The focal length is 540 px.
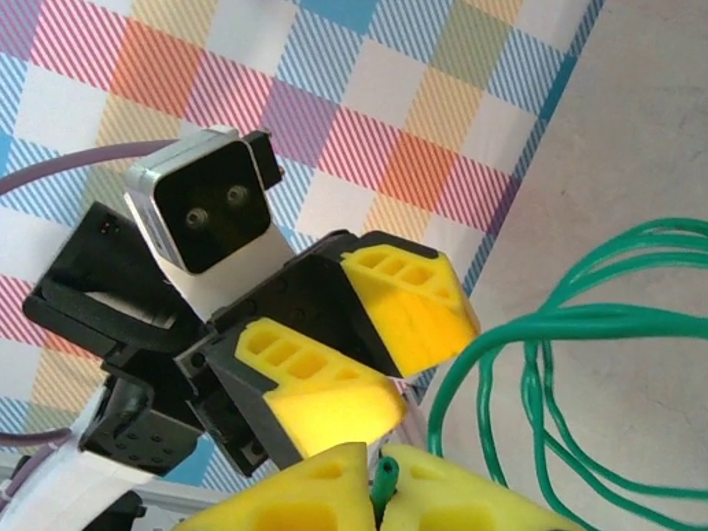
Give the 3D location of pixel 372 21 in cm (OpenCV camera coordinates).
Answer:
(2.3, -30.2, 66.6)

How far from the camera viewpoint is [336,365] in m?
0.17

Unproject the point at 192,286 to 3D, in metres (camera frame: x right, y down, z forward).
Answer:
(-0.063, 0.008, 0.212)

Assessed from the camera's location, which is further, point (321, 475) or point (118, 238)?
point (118, 238)

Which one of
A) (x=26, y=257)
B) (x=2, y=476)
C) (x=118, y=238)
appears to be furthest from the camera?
(x=2, y=476)

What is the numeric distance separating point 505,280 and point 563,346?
0.15 meters

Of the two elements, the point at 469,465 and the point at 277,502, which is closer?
the point at 277,502

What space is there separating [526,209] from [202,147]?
544 millimetres

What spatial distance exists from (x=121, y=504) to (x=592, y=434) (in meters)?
0.42

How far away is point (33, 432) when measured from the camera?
75.2 centimetres

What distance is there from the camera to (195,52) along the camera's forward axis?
2.117ft

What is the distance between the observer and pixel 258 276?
8.85 inches

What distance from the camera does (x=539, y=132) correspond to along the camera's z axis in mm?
742

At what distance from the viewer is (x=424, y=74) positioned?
698 mm

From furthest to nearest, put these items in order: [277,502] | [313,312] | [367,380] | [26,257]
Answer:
[26,257] > [313,312] > [367,380] > [277,502]

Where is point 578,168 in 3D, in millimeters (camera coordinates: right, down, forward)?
(250, -108, 593)

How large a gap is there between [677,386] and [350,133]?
47.5 centimetres

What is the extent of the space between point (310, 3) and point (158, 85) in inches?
8.17

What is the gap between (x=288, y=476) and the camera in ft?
0.26

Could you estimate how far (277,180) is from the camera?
221mm

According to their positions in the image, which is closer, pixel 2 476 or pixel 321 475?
pixel 321 475

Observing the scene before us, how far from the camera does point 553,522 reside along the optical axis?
65 millimetres

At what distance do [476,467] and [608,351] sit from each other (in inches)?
8.67
